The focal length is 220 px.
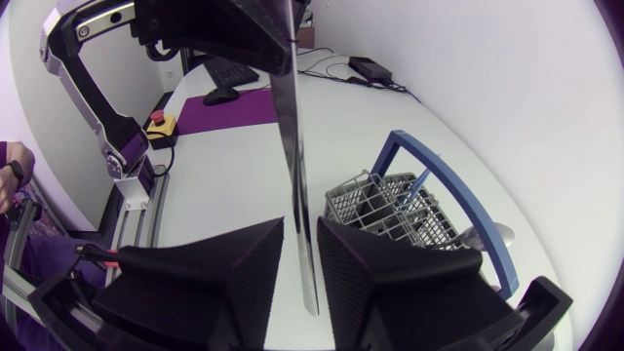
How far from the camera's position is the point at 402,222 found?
234 mm

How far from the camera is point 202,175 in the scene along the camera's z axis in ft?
1.448

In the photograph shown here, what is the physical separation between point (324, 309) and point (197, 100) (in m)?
0.732

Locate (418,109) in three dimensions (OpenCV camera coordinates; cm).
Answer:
(44.8, -21.2, 75.9)

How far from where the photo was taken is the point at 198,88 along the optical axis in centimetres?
78.5

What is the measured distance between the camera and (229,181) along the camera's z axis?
1.428 ft

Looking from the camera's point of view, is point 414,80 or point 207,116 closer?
point 207,116

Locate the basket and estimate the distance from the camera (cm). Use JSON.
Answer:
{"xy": [391, 211], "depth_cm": 25.1}

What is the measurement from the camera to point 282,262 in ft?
1.041

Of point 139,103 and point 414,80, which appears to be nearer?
point 414,80

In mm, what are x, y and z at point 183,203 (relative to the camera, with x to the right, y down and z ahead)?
(-233, 76, 384)

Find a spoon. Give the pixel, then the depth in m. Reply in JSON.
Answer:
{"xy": [472, 237], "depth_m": 0.158}

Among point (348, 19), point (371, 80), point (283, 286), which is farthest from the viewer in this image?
point (348, 19)

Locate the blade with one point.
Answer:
(298, 167)

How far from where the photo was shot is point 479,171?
1.672ft

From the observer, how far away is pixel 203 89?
77.7cm

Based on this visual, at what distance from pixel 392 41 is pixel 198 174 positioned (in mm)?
1019

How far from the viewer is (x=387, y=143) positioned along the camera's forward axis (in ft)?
0.784

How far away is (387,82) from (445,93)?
0.947 feet

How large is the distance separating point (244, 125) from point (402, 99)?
24.52 inches
